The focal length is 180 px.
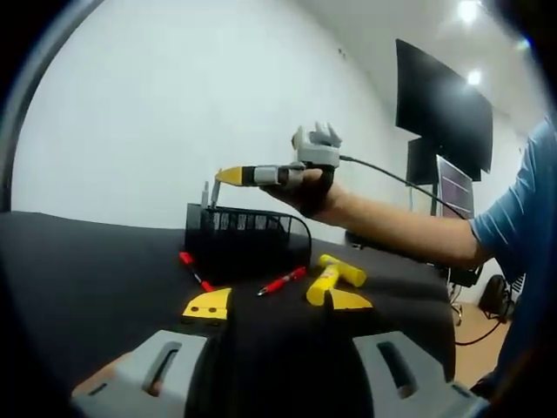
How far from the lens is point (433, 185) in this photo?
2.608ft

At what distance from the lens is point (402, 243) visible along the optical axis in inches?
9.12

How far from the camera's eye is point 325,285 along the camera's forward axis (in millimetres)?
216

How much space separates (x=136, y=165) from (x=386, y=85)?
2408 mm

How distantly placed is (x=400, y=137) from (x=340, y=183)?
4.945 feet

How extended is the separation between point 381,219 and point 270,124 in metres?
0.656

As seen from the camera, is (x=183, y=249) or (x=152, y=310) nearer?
(x=152, y=310)

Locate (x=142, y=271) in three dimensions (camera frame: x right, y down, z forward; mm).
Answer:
(-197, 88, 194)

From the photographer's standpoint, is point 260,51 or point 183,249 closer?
point 183,249

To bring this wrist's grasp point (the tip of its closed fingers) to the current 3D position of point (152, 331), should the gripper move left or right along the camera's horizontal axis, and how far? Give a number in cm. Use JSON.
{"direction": "left", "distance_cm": 10.5}

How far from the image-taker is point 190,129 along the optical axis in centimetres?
51.3

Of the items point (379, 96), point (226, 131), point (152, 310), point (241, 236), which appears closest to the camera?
point (152, 310)

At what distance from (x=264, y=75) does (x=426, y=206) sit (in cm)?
212.4

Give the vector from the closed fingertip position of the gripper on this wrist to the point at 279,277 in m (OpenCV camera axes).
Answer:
(-0.001, 0.062, 0.166)

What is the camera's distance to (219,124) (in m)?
0.585

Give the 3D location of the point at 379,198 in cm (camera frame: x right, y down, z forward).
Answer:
(101.2, -10.5, 172.3)

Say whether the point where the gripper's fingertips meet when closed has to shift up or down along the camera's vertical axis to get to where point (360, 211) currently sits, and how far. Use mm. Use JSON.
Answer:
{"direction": "up", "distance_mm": 48}

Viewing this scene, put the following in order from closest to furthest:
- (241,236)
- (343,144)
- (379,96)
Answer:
(241,236), (343,144), (379,96)

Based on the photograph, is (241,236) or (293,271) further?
(241,236)

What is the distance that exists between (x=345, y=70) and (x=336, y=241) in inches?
54.22

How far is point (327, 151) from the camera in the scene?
23.9 centimetres

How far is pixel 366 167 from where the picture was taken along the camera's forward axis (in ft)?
4.696

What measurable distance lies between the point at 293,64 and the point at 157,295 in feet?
3.588

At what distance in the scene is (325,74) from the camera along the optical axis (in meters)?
0.958

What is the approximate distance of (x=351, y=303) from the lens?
0.291 feet

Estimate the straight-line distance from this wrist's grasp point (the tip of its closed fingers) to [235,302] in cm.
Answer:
9.9

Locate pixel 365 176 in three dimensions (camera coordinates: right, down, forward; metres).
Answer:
(0.692, -0.274, 1.416)
